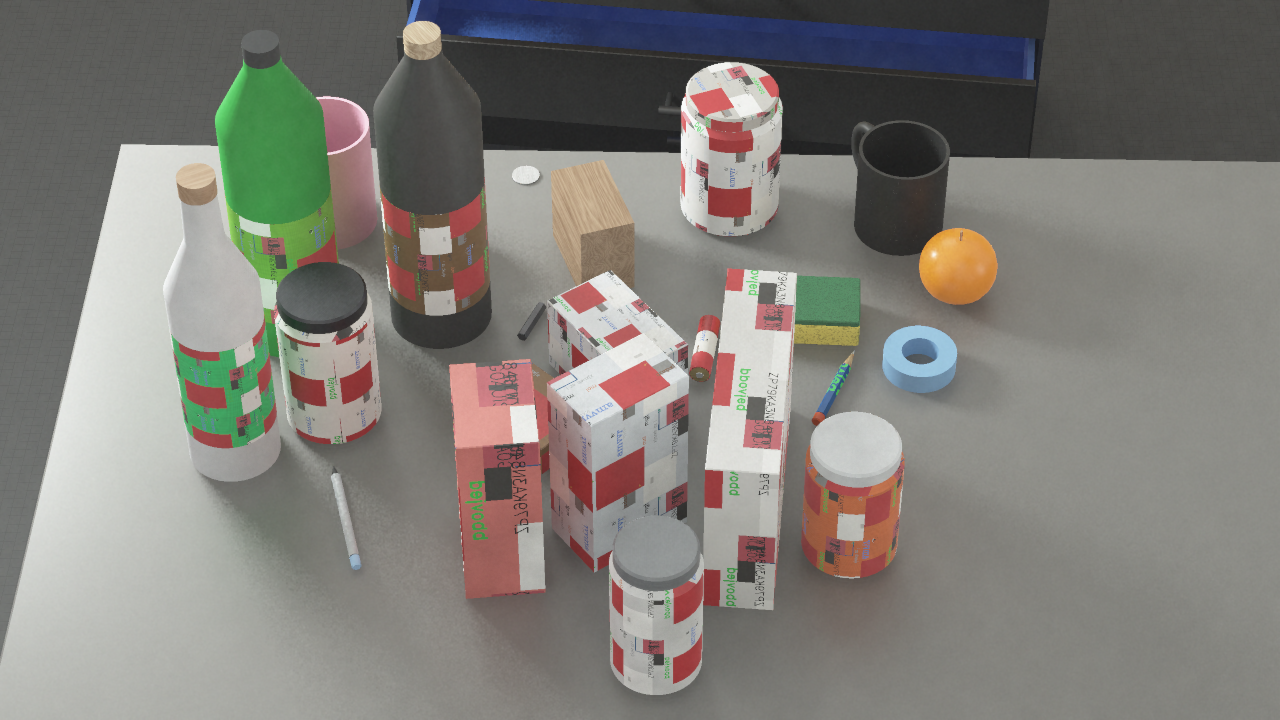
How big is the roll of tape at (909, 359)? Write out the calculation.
True size ≈ 6.2 cm
Opposite edges: (883, 359), (956, 359)
Apparent size = 956 - 883 = 73 px
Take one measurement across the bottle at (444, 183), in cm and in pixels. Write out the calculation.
True size ≈ 8.7 cm
Opposite edges: (380, 188), (484, 180)
Apparent size = sqrt((484 - 380)^2 + (188 - 180)^2) = 104 px
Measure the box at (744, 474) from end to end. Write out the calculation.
True size ≈ 27.0 cm
Opposite edges: (733, 606), (762, 271)
Apparent size = sqrt((762 - 733)^2 + (606 - 271)^2) = 336 px
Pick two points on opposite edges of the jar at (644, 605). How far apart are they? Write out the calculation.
True size ≈ 7.0 cm
Opposite edges: (609, 605), (702, 605)
Apparent size = 702 - 609 = 93 px
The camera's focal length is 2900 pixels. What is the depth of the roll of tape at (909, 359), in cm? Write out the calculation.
Depth = focal length * true size / apparent size = 2900 * 6.2 / 73 = 246.3 cm
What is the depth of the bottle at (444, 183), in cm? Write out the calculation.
Depth = focal length * true size / apparent size = 2900 * 8.7 / 104 = 242.6 cm
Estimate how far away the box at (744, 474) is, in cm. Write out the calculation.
Depth = focal length * true size / apparent size = 2900 * 27.0 / 336 = 233.0 cm
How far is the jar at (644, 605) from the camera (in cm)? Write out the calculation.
Depth = focal length * true size / apparent size = 2900 * 7.0 / 93 = 218.3 cm
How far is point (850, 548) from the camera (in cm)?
228.1
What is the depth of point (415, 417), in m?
2.442
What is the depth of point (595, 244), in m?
2.505
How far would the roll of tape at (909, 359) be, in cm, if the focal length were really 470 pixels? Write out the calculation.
Depth = focal length * true size / apparent size = 470 * 6.2 / 73 = 39.9 cm
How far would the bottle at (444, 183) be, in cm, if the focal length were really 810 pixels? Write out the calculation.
Depth = focal length * true size / apparent size = 810 * 8.7 / 104 = 67.8 cm
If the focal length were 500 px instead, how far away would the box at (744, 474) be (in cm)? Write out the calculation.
Depth = focal length * true size / apparent size = 500 * 27.0 / 336 = 40.2 cm
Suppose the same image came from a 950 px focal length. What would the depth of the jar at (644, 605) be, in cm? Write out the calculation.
Depth = focal length * true size / apparent size = 950 * 7.0 / 93 = 71.5 cm
